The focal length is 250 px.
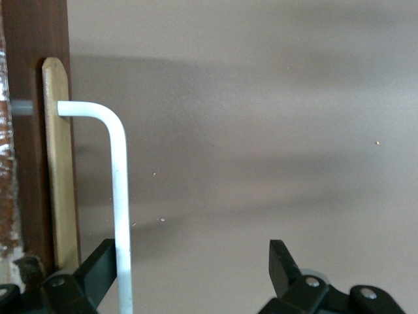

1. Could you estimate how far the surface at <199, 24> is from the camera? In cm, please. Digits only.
29.3
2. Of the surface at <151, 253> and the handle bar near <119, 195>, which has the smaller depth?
handle bar near <119, 195>
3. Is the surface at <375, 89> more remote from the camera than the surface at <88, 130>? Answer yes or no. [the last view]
Yes
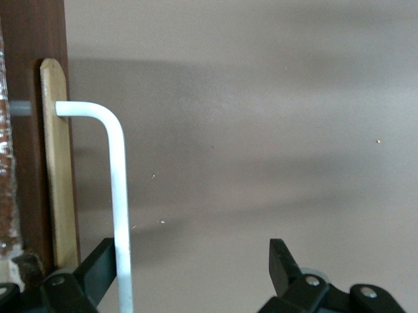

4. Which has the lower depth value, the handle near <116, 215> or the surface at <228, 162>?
handle near <116, 215>
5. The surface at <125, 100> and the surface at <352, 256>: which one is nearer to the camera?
surface at <125, 100>
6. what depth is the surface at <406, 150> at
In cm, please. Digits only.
38.3
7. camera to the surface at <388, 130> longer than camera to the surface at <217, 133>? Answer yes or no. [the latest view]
Yes
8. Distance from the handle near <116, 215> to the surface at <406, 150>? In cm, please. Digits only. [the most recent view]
43.1
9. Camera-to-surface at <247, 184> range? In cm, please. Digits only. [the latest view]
32.6
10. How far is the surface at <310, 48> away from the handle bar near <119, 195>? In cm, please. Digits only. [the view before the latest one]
31.7
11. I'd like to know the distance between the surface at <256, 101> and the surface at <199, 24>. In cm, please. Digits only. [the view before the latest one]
11.3
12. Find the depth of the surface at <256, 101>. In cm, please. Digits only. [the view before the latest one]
31.9
